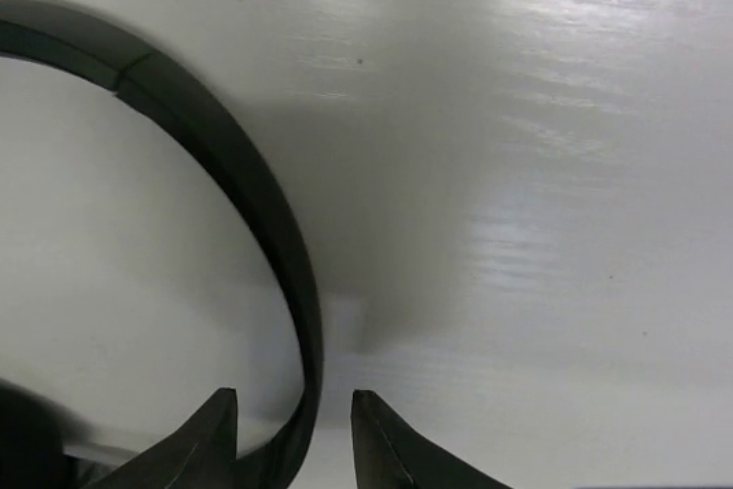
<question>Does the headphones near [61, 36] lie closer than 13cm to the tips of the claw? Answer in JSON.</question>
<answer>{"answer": true}</answer>
